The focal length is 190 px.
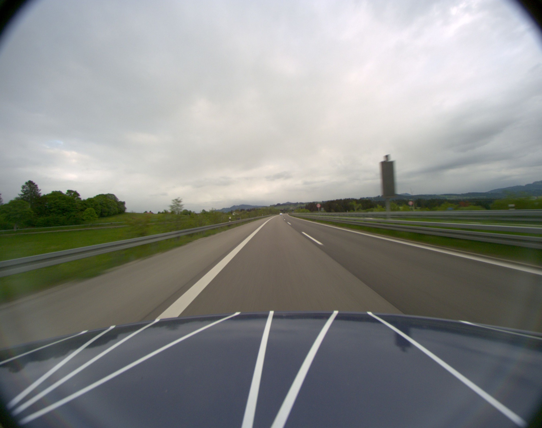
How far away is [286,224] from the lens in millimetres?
26055

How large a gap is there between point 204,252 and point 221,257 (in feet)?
4.82

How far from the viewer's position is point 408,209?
44215mm

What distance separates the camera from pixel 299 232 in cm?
1626

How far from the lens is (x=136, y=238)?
17.7m

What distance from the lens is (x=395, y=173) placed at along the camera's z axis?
1388 cm

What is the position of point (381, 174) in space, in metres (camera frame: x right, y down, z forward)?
(7.97, -3.03, 13.87)

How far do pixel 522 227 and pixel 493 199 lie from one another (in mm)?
26797

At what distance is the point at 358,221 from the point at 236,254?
45.0 ft

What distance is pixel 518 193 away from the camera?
22.4 m

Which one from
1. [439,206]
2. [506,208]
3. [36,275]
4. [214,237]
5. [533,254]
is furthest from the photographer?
[439,206]

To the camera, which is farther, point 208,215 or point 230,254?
point 208,215

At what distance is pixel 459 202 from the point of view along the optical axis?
1365 inches

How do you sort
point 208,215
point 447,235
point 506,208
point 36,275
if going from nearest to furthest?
point 36,275, point 447,235, point 506,208, point 208,215

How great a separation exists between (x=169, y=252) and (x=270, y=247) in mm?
4684

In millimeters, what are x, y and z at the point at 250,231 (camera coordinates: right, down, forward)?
(-2040, 1456, 18034)

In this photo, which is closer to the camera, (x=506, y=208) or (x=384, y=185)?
(x=384, y=185)

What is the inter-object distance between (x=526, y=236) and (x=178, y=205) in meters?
26.6

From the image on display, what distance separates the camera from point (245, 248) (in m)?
9.34

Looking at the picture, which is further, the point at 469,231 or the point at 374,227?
the point at 374,227

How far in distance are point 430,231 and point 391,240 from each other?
213 centimetres

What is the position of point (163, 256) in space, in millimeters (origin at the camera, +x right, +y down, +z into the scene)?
(-4549, 1715, 8003)

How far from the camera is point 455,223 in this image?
9035 mm
